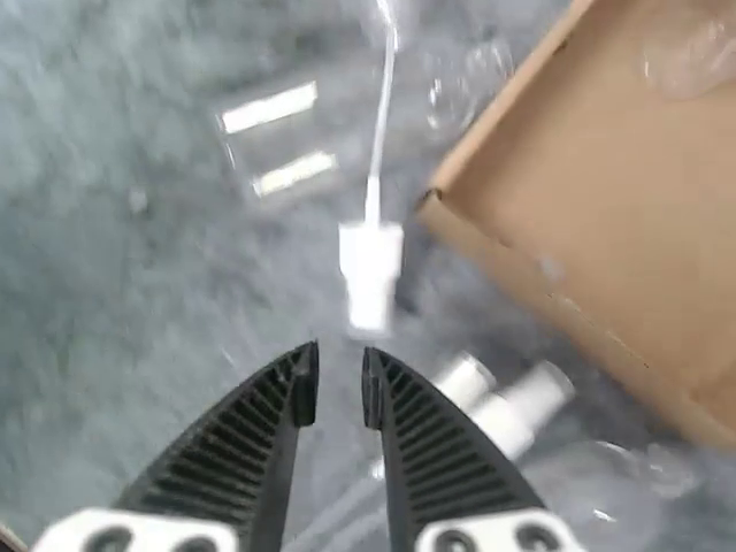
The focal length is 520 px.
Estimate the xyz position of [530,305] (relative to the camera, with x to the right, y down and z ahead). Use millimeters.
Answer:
(62, 11, 210)

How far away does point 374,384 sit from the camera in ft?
0.394

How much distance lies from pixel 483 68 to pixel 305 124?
78 mm

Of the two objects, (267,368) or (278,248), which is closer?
(267,368)

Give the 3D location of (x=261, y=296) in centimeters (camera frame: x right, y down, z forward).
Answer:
(-4.7, 0.8, 20.9)

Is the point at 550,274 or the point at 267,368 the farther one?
the point at 550,274

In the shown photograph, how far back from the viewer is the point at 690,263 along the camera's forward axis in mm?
220

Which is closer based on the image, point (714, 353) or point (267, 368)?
point (267, 368)

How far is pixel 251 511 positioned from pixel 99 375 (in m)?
0.151

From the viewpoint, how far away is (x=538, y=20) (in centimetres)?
21.9

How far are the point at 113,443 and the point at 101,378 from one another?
2.5 centimetres

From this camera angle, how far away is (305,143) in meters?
0.212

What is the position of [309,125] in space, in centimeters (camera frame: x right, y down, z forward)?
(-2.8, -6.2, 21.3)

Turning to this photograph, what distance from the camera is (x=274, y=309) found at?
20.9 centimetres

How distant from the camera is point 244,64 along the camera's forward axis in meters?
0.213

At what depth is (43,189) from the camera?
0.206 m

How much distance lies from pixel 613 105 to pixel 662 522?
0.175 m

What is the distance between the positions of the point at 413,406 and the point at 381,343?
3.98 inches

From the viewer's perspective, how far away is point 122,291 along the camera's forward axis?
0.674ft

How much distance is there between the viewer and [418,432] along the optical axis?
0.101 m

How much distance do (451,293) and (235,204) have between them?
0.312 ft
